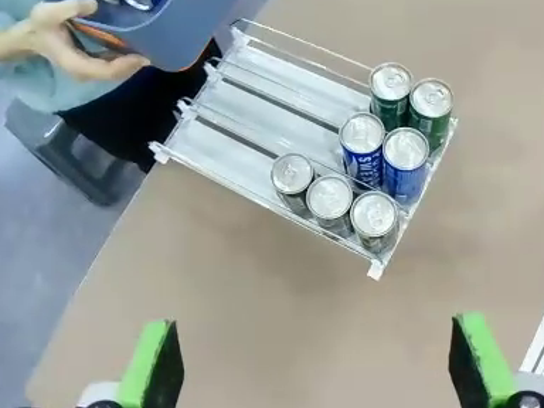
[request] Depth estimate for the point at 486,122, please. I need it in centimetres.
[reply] 67.9 centimetres.
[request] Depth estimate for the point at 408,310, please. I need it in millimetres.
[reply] 631 millimetres.
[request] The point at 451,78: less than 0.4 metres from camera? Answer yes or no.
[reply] No.
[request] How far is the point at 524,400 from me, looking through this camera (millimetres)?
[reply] 98 millimetres.
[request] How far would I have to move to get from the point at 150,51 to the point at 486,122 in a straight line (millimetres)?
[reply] 472 millimetres.
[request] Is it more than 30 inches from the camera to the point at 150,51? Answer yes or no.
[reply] No.
